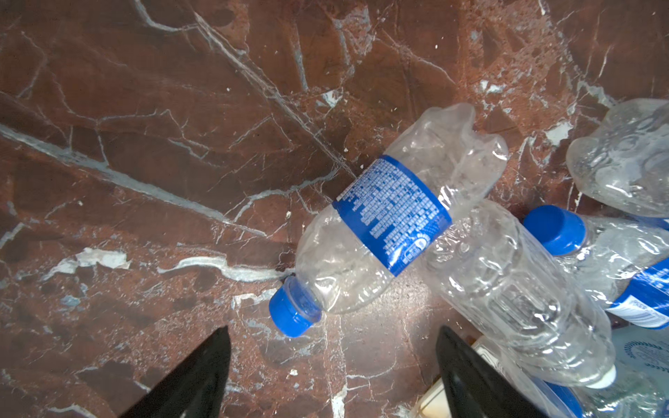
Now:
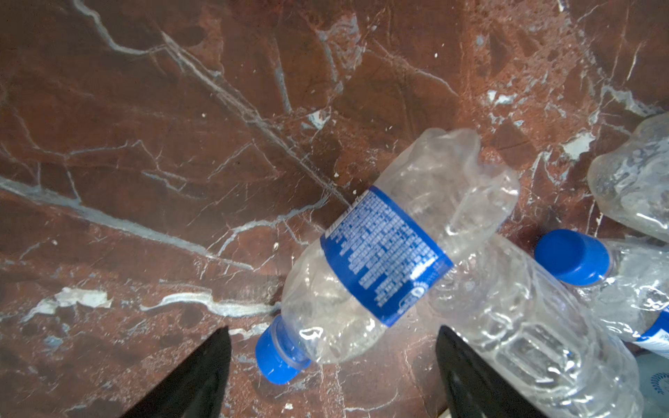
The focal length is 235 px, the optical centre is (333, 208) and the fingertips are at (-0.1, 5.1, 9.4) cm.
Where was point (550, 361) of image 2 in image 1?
[535, 309]
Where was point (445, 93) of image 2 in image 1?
[444, 80]
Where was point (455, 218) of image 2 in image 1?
[454, 176]
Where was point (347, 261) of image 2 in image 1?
[359, 215]
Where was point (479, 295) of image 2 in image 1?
[473, 250]
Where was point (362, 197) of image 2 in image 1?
[371, 165]
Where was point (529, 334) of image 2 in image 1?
[517, 281]
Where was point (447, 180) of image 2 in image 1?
[447, 143]
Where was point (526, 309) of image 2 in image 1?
[514, 258]
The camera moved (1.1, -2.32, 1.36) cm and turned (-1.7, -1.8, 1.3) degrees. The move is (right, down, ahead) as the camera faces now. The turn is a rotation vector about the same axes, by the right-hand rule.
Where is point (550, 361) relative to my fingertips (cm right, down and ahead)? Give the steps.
In image 1: (535, 309)
Lens distortion: small
Corrected for the turn = (535, 309) rotated by (1.7, 1.8, -1.3) degrees = (548, 299)
Parallax in y = 299 - 361 = -62 px
Pixels from centre = 299 - 208 = 91 px
Depth = (focal length · move down - pixels from centre · move ahead) / parallax = (235 · (-2.32) - 91 · 1.36) / (-62) = (-545.2 - 123.76) / (-62) = -668.96 / (-62) = 10.8 cm
Right of the camera ≈ 10.0 cm
Down from the camera ≈ 6.6 cm
Offset = (right, down, depth) - fingertips = (10.0, 6.6, 10.8) - (-0.1, 5.1, 9.4) = (10.1, 1.5, 1.4) cm
Would closing now pinch that exact spot? no
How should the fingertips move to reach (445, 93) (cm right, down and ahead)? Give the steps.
In image 1: (444, 80)
Lens distortion: small, but non-square pixels can throw off triangulation
Depth ≈ 14.3 cm
Right of the camera ≈ 6.8 cm
Down from the camera ≈ -6.5 cm
Offset = (right, down, depth) - fingertips = (6.8, -6.5, 14.3) - (-0.1, 5.1, 9.4) = (6.9, -11.6, 4.9) cm
Would closing now pinch that exact spot? no
